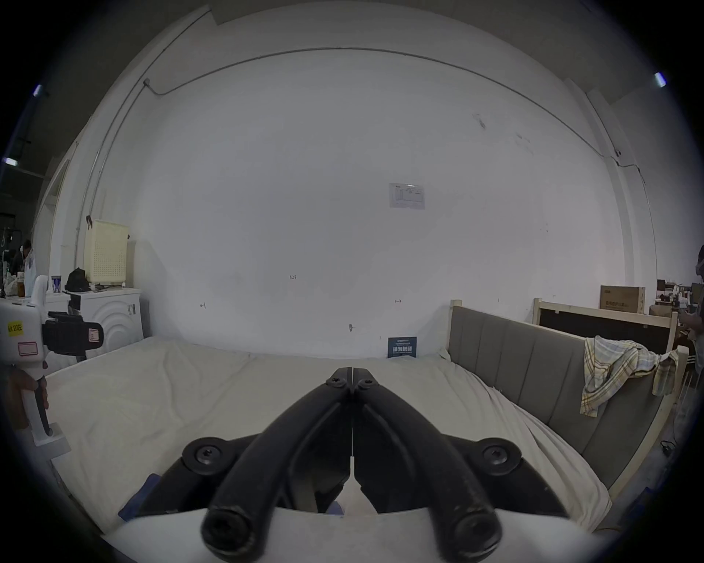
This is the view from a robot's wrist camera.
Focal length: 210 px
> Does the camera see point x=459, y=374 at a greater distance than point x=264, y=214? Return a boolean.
False
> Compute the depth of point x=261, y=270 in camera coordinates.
1.163 m
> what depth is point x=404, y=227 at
1.187 m
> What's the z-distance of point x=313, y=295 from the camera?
1.174 m
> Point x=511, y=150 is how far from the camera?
1.205 m
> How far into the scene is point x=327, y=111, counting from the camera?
1.147 m
